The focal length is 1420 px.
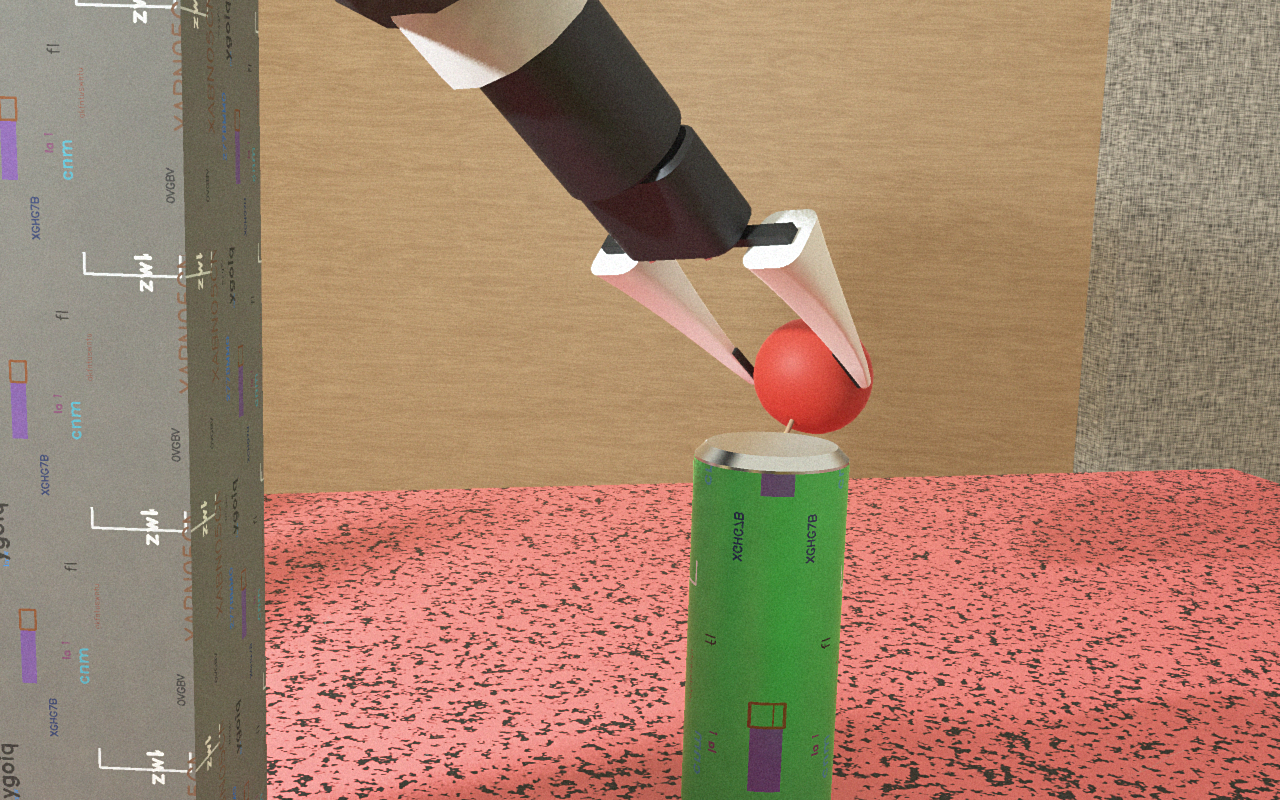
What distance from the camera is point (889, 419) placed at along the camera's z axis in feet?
9.518

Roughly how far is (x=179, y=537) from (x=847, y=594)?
0.519 metres

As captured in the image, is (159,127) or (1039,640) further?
(1039,640)

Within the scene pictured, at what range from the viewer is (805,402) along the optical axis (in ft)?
2.266

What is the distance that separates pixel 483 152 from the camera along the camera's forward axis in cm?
292.7

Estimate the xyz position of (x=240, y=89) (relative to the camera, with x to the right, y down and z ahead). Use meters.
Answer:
(-0.093, -0.072, 0.331)

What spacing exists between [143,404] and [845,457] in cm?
24.9

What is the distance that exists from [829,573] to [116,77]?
279 mm

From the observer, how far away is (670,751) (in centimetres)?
55.8

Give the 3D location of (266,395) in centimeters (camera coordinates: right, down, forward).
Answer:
(-80.7, -1.0, 307.2)

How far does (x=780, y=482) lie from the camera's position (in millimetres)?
461

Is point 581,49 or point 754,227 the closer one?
point 581,49

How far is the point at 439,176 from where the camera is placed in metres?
2.947

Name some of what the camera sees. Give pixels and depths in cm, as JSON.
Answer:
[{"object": "can", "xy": [764, 617], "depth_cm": 46.9}]

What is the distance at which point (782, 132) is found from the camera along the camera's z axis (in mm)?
2841

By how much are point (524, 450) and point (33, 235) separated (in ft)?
8.928

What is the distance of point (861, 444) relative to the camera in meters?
2.917

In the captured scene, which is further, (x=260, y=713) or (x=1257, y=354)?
(x=1257, y=354)
